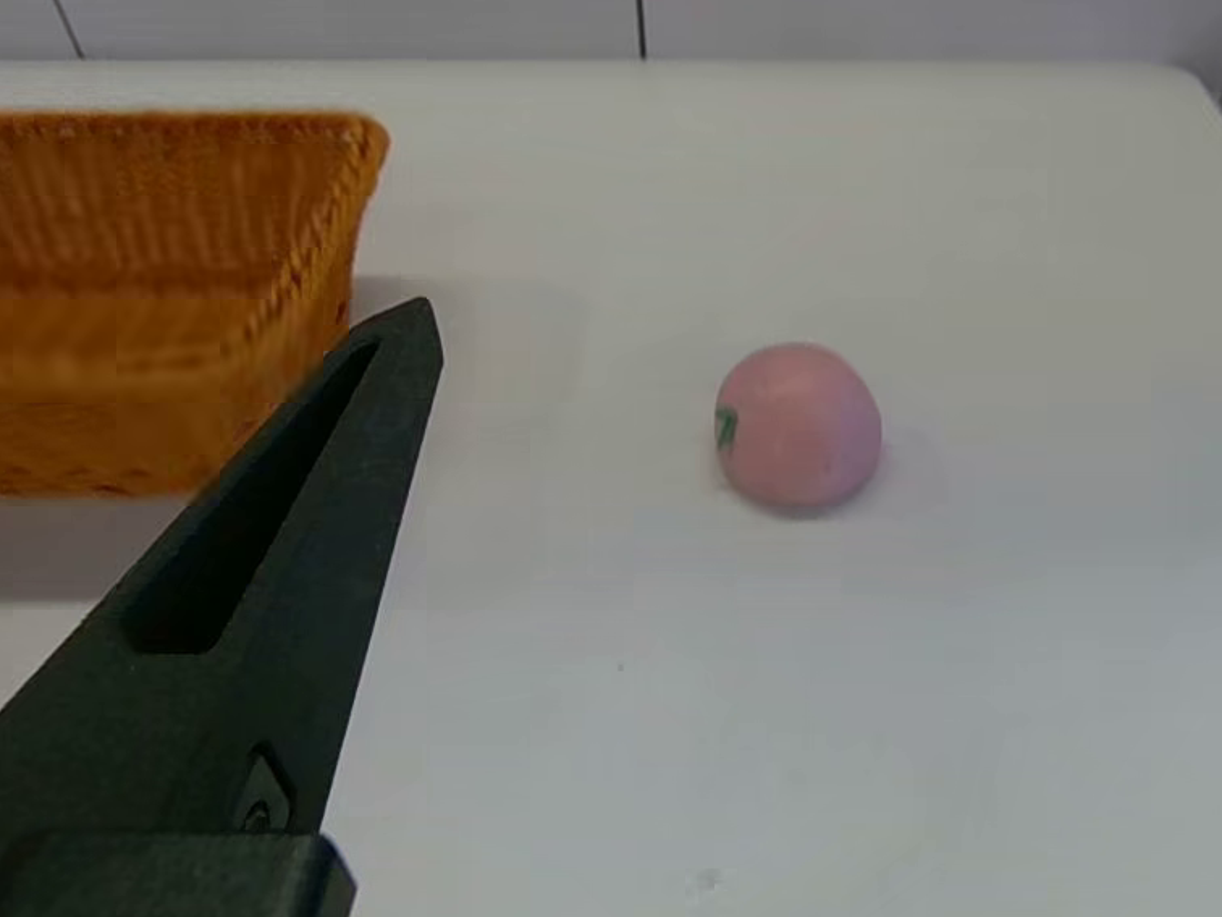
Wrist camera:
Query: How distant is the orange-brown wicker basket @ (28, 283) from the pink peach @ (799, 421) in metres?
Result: ~0.384m
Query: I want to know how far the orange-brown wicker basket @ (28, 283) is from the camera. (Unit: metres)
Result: ~0.486m
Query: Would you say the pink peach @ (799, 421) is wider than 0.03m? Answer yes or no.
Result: yes
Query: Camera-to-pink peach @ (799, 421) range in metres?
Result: ~0.348m
